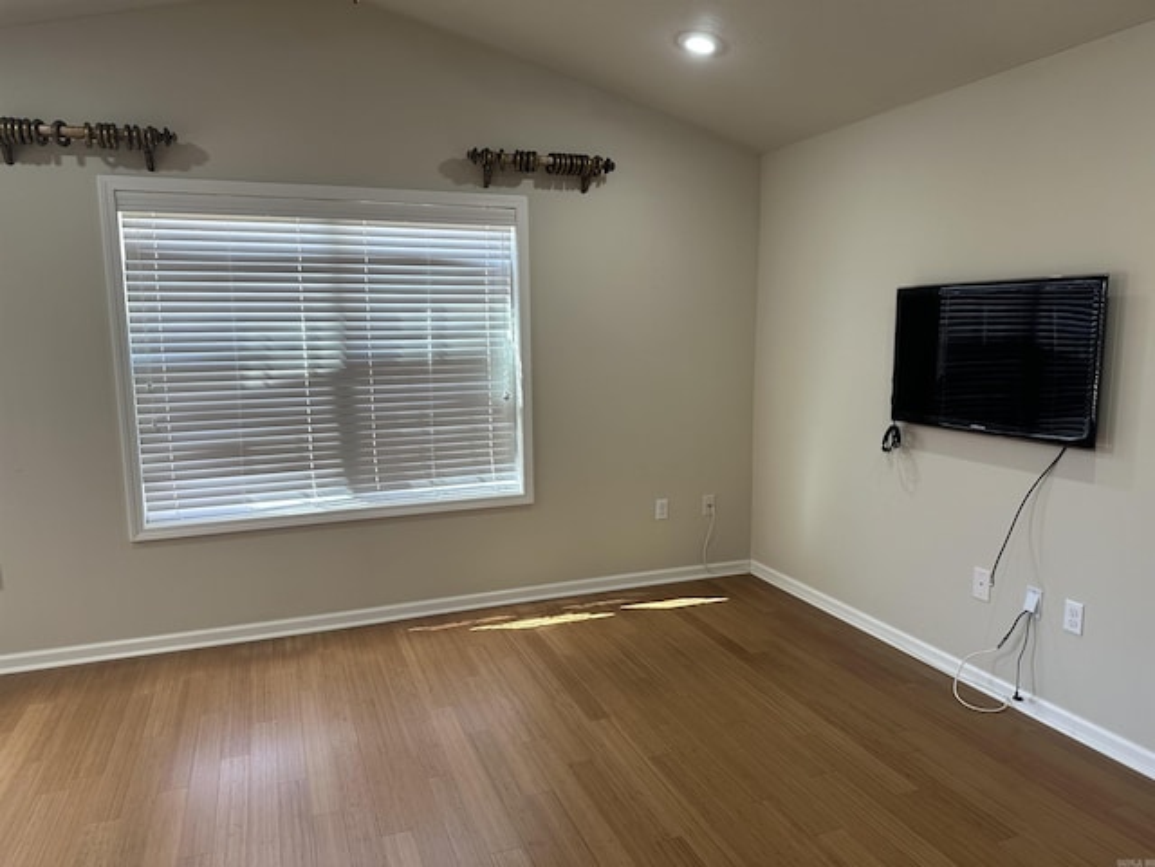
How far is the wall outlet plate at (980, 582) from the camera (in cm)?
287.5
